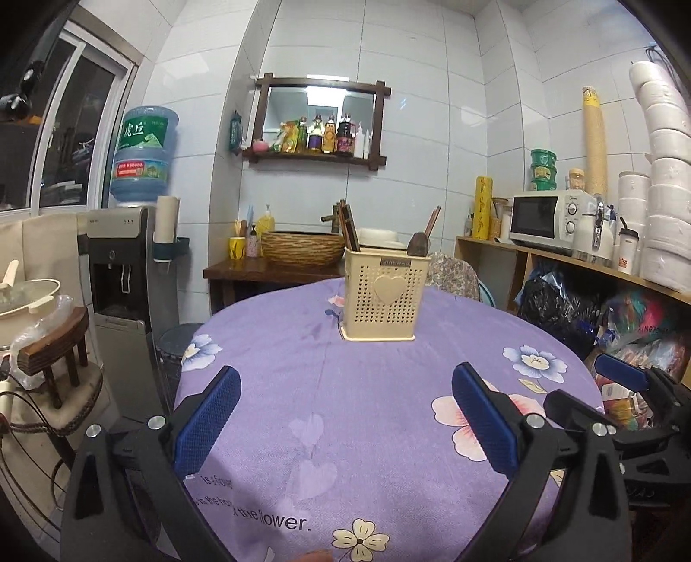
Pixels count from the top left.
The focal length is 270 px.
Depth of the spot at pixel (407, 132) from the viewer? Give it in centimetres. 132
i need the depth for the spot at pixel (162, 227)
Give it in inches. 29
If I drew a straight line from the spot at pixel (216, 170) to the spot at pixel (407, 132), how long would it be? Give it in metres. 1.06
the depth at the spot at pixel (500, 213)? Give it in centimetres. 123
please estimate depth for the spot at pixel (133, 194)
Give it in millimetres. 703
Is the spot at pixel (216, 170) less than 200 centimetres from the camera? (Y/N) Y.
